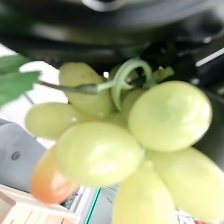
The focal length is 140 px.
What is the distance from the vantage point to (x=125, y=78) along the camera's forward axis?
0.236ft

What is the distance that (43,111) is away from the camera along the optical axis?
6.8 cm

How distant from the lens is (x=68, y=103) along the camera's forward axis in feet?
0.254

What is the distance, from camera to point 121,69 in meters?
0.069

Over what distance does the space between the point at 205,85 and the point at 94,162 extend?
54 millimetres

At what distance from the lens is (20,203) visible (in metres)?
0.263

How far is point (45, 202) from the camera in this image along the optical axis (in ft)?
0.229

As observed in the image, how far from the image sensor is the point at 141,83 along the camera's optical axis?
0.074 metres

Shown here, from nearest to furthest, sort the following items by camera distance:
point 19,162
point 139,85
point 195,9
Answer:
1. point 195,9
2. point 139,85
3. point 19,162

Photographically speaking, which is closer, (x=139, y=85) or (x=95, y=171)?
(x=95, y=171)

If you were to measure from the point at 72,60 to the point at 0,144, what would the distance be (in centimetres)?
38.8

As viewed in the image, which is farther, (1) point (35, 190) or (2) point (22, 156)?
(2) point (22, 156)

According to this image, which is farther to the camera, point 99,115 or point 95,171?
point 99,115

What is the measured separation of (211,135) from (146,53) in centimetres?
4.5

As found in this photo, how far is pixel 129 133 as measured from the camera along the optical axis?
63mm

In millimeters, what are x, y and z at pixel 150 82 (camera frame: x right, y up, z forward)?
(19, 14, 73)

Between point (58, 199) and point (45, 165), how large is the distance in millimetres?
19

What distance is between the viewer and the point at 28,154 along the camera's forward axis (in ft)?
1.381

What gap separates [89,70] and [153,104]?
0.035m

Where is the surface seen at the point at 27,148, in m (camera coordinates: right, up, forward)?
(-0.255, -0.110, 0.414)

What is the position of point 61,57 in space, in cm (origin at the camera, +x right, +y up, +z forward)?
(-2.3, 2.4, 6.4)

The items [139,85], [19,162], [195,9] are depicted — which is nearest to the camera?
[195,9]

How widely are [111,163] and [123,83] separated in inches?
1.51
